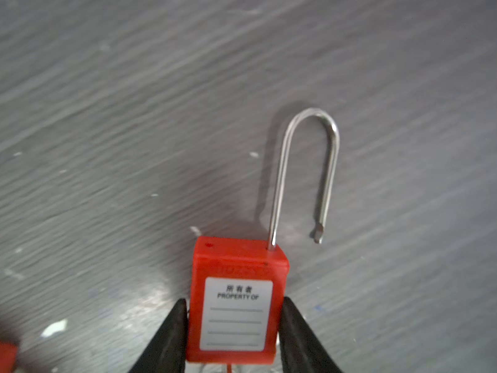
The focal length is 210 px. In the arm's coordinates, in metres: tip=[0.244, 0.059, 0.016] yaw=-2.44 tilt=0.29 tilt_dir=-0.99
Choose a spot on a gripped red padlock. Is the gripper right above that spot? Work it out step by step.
Gripped red padlock: at (239, 268)
Going straight down, the gripper lands at: (231, 307)
Offset right in the image ≈ 0.002 m
Offset up in the image ≈ 0.023 m
Image right, in the arm's axes = (cos(yaw), sin(yaw)) = (cos(-2.44), sin(-2.44)) = (-0.764, -0.645)
Image up, in the arm's axes = (-sin(yaw), cos(yaw)) = (0.645, -0.764)
Move = offset right * image right + offset up * image up = 0.002 * (-0.764, -0.645) + 0.023 * (0.645, -0.764) = (0.013, -0.019) m
Goal = tip + move = (0.244, 0.059) + (0.013, -0.019) = (0.257, 0.040) m
Length of the move = sqrt(0.013^2 + (-0.019)^2) = 0.023 m
Lined up (within 0.02 m)? 0.023 >= 0.02, so no
